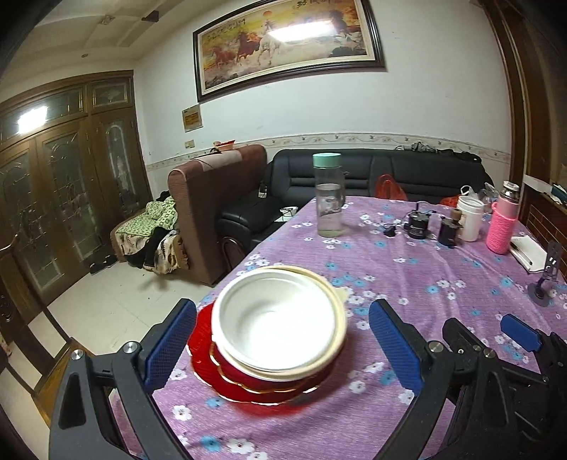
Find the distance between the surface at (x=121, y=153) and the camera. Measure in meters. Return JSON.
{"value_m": 2.28}
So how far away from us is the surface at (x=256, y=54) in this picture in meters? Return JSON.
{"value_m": 1.50}
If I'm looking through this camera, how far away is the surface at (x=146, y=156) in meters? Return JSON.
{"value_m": 2.65}
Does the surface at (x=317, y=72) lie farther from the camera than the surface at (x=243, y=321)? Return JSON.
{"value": true}
